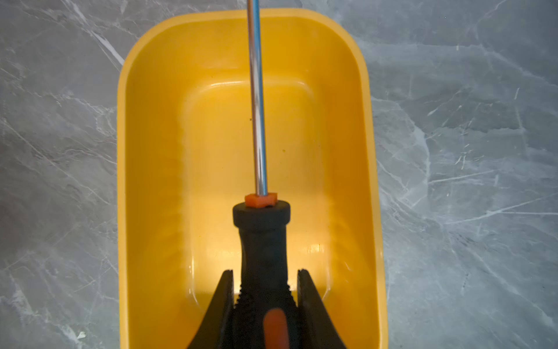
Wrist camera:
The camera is 7.5 inches above the table.
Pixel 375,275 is 2.6 inches above the table.
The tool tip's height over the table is 3.7 inches.
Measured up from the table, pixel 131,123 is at 2.4 inches.
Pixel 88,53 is 0.0 inches above the table.
